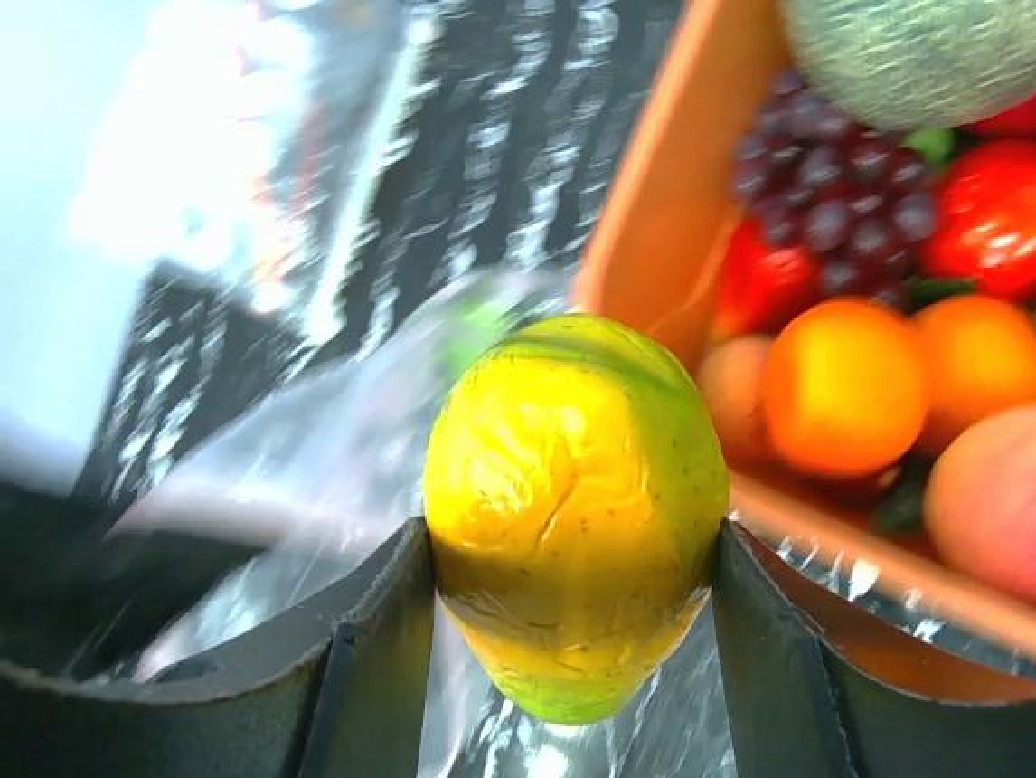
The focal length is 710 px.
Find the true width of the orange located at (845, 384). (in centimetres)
About 6.6 cm across.

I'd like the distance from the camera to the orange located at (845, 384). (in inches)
10.9 in.

